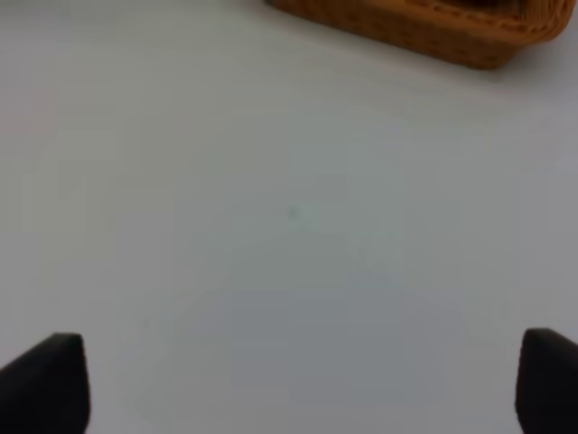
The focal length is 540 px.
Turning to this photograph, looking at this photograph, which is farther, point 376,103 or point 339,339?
point 376,103

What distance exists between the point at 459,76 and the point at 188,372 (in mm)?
335

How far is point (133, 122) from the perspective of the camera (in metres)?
0.459

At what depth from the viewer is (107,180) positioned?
0.432m

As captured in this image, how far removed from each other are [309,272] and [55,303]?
0.178 metres

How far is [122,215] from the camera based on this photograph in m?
0.416

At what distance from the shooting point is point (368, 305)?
1.240 ft

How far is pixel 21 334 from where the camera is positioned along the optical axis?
371 millimetres

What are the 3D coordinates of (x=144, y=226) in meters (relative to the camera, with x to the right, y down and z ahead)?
(-0.108, 0.004, 0.411)

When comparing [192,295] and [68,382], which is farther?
[192,295]

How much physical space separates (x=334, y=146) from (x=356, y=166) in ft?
0.087

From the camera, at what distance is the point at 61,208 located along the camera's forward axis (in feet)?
1.377

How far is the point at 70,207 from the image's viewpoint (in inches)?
16.53

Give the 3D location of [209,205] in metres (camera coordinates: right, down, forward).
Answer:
(-0.061, -0.012, 0.419)

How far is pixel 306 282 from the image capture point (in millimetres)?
387

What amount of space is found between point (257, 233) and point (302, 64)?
0.175 meters

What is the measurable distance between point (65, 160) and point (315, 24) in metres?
0.255

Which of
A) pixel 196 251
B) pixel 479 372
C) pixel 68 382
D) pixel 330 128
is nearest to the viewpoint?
pixel 68 382

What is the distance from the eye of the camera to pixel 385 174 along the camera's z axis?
1.415ft

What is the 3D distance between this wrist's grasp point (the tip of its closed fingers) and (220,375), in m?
0.251

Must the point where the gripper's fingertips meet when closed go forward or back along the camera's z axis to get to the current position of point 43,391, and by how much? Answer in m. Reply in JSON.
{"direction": "back", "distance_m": 0.022}

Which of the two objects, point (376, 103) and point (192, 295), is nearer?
point (192, 295)

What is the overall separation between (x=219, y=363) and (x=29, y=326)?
13.4 cm

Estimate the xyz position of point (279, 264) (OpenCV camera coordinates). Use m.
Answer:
(-0.006, 0.031, 0.394)

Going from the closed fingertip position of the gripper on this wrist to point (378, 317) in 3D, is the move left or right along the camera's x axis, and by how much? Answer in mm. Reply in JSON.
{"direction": "right", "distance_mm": 57}

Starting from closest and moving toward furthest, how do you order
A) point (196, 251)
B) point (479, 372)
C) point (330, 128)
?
1. point (479, 372)
2. point (196, 251)
3. point (330, 128)

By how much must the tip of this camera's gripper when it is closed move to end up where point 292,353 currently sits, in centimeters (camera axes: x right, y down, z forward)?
(-0.2, 5.7, 24.3)
